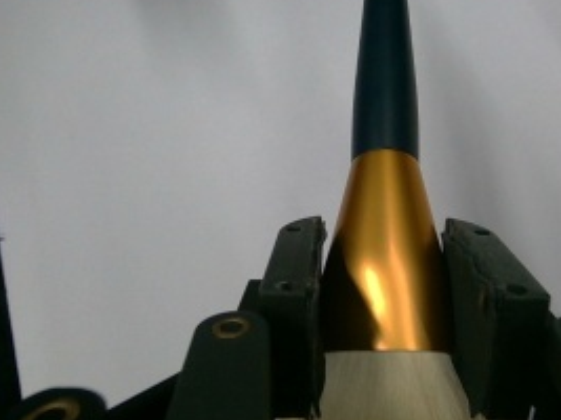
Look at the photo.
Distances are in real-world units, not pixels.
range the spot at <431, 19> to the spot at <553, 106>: 7.2 cm
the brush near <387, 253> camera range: 8.4 cm
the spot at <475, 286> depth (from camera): 7.4 cm
